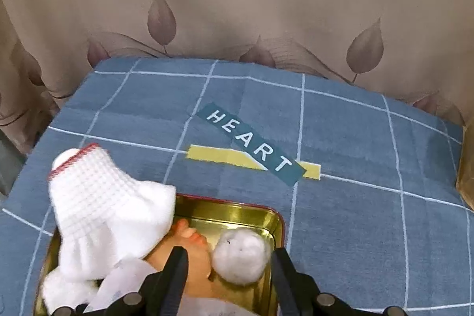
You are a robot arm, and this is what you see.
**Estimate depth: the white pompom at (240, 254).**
I'd estimate 15.9 centimeters.

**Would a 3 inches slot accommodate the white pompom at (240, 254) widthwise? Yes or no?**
yes

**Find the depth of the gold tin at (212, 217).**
The depth is 18.4 centimeters.

